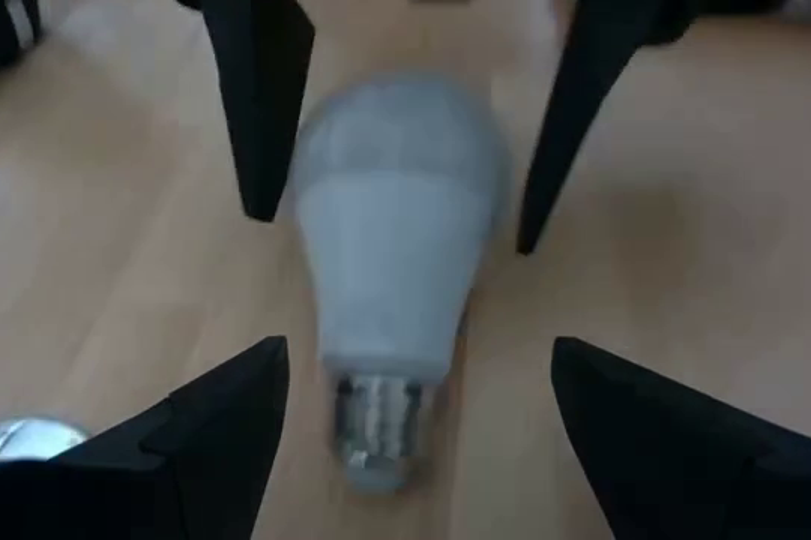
Question: please estimate depth for the white pear-shaped lightbulb at [398, 171]
Tell me briefly.
Answer: Around 11.5 centimeters.

Question: Left/right offset of the white pear-shaped lightbulb at [398, 171] with respect to the end effector? Tell me briefly.
Answer: 0.5 centimeters to the left or so.

